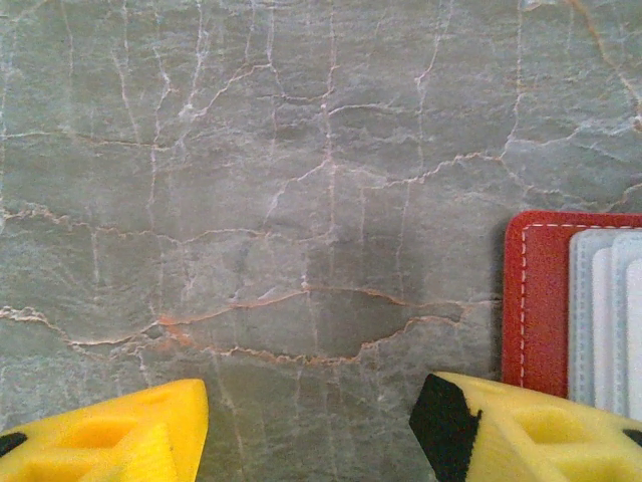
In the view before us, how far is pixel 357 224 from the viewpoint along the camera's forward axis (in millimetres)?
95

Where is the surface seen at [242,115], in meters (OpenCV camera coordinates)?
(-0.019, -0.032, 0.101)

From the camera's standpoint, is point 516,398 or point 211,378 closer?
point 516,398

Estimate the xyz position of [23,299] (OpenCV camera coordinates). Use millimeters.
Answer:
(-77, 15, 103)

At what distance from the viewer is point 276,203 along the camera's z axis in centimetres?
9.8

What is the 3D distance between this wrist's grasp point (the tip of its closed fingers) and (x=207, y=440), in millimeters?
31

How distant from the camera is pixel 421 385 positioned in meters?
0.091

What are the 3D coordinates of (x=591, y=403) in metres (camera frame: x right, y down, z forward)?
(0.058, 0.034, 0.082)

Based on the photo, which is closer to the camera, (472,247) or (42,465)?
(42,465)

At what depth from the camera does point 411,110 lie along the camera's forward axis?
0.315 feet

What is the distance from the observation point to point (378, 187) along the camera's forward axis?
9.6 cm

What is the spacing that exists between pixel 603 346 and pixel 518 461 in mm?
39

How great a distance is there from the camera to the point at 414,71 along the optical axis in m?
0.097

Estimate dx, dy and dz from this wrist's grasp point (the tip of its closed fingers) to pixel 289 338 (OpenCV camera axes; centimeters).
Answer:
(-0.8, -1.1, 0.1)

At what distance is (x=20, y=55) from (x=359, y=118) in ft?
0.315

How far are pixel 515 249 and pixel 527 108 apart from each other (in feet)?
0.113

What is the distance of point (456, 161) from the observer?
0.094 metres

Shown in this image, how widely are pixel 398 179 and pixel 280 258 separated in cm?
3.5

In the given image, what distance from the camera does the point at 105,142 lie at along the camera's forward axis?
0.341 feet

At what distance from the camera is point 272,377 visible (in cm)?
9.5

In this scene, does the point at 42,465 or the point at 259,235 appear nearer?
the point at 42,465

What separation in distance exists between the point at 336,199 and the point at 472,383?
0.051 m

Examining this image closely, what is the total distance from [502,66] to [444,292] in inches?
2.21

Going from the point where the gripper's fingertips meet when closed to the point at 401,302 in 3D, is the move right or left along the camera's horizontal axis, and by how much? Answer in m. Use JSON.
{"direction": "right", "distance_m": 0.019}
